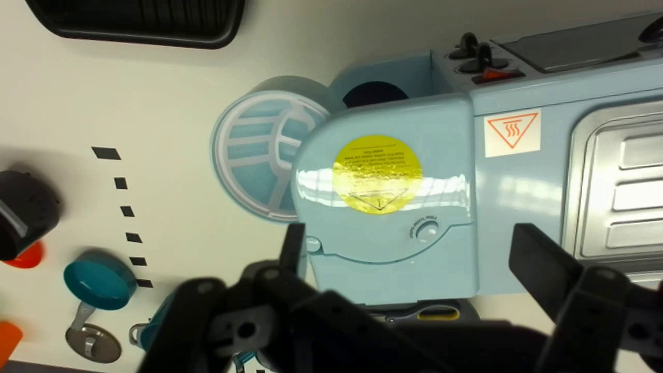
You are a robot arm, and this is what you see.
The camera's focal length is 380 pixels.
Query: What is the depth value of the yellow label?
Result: Approx. 27.7 cm.
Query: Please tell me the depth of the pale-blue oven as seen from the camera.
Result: Approx. 29.0 cm.
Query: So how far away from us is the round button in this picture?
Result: Approx. 29.2 cm.
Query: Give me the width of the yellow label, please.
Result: Approx. 6.5 cm.
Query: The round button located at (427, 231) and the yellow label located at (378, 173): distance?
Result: Approx. 6.1 cm.
